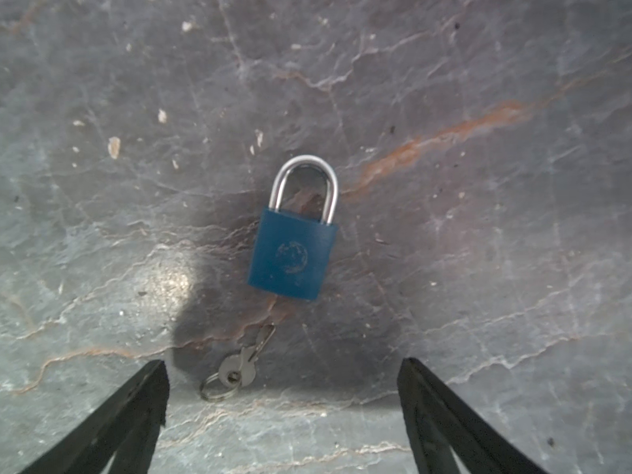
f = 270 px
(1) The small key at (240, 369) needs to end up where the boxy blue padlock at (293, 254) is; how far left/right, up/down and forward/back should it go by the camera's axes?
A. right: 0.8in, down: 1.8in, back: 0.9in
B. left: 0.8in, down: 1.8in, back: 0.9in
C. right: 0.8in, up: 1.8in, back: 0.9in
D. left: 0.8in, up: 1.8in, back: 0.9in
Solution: C. right: 0.8in, up: 1.8in, back: 0.9in
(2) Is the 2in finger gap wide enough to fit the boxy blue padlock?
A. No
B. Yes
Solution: B. Yes
